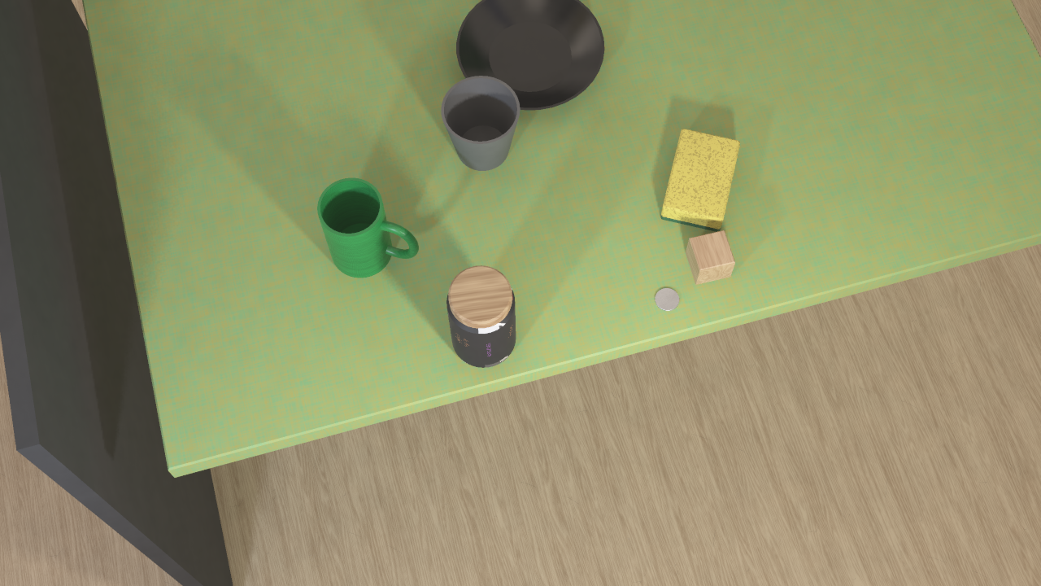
Comparing how far the cup seen at (481, 120) and the jar seen at (481, 316) are from the camera, the nearer is the jar.
Taking depth into account, the mug seen at (354, 216) and the spot at (740, 487) are 2.8 ft apart.
Of the sponge seen at (700, 180) and the spot at (740, 487), the one with the larger depth is the spot at (740, 487).
Of the spot at (20, 343) and the mug seen at (354, 216), the shallower in depth is the spot at (20, 343).
